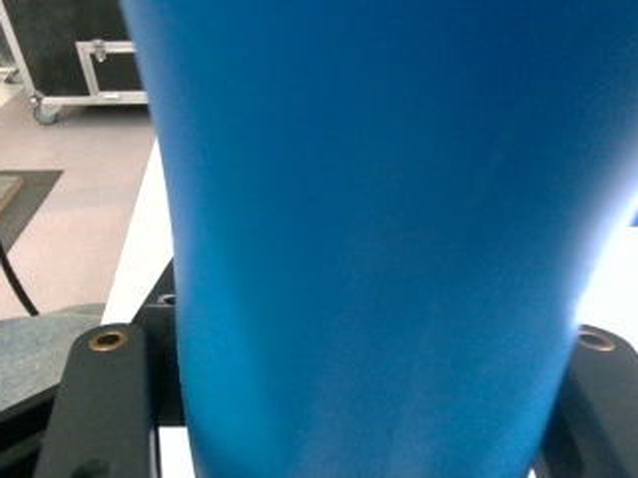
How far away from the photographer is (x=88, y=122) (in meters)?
1.77

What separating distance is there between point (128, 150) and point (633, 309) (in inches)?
65.69

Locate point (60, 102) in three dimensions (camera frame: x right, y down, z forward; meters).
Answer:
(-1.009, -0.535, 1.605)

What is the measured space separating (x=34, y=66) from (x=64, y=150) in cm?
31.4

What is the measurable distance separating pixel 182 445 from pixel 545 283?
0.18m

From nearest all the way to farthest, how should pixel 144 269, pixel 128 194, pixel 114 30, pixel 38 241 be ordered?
pixel 144 269, pixel 38 241, pixel 128 194, pixel 114 30

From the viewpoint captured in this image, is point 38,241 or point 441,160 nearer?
point 441,160

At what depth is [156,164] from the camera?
36.1 cm

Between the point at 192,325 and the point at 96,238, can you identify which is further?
the point at 96,238

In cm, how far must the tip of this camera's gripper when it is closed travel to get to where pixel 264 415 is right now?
5.7

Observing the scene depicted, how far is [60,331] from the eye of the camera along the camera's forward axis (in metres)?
0.33

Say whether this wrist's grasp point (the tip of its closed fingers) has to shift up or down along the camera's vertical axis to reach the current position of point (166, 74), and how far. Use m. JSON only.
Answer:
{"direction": "up", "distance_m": 0.023}

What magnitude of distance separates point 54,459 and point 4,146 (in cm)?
199.4

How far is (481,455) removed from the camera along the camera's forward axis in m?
0.06

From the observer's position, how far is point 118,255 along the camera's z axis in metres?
1.16

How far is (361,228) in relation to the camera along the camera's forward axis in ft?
0.15

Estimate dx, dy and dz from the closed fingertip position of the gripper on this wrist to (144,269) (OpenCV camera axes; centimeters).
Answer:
(-10.9, 1.3, 15.2)

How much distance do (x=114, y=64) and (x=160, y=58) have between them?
5.938ft

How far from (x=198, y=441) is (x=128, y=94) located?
6.002 feet

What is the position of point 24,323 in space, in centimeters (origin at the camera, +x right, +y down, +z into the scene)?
(-23.8, 6.9, 32.9)

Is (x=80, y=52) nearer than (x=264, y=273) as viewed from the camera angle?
No

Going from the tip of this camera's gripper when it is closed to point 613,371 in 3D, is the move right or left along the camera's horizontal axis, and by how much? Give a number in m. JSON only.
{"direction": "right", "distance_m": 0.047}

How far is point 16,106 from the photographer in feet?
6.12

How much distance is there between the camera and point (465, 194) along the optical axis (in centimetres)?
4.3

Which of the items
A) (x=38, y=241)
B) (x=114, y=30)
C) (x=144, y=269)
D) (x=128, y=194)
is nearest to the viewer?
(x=144, y=269)

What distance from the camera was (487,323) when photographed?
5.2 cm

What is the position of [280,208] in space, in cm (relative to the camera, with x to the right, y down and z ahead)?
(-0.4, -0.3, 4.5)
